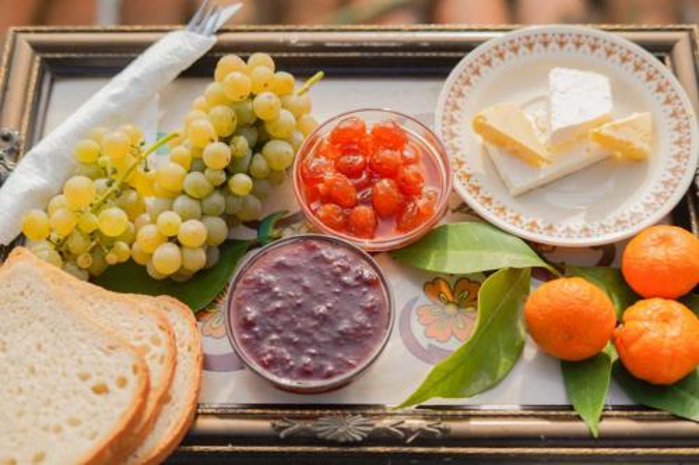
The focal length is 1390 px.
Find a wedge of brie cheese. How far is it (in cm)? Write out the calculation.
Location: (545, 173)
Edges: (498, 173), (611, 154)
Size in pixels = sqrt((611 - 498)^2 + (173 - 154)^2) = 115 px
Physical size: about 7.3 cm
Distance from the camera = focal length * physical size / size in pixels = 1390 * 7.3 / 115 = 88.2 cm
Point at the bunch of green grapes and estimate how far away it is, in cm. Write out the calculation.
Location: (179, 185)
Edges: (48, 260), (319, 76)
Size in pixels = sqrt((319 - 48)^2 + (260 - 76)^2) = 328 px
Physical size: about 20.0 cm
Distance from the camera = focal length * physical size / size in pixels = 1390 * 20.0 / 328 = 84.8 cm
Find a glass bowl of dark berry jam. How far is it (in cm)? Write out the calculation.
Location: (309, 313)
Edges: (227, 324), (392, 300)
Size in pixels = sqrt((392 - 227)^2 + (324 - 300)^2) = 167 px
Physical size: about 9.6 cm
Distance from the camera = focal length * physical size / size in pixels = 1390 * 9.6 / 167 = 79.9 cm
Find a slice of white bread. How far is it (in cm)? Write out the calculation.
Location: (130, 328)
Edges: (21, 247), (164, 401)
Size in pixels = sqrt((164 - 21)^2 + (401 - 247)^2) = 210 px
Physical size: about 12.3 cm
Distance from the camera = focal length * physical size / size in pixels = 1390 * 12.3 / 210 = 81.4 cm
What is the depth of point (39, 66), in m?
0.932
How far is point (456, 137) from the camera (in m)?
0.906
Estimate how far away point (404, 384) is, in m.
0.825
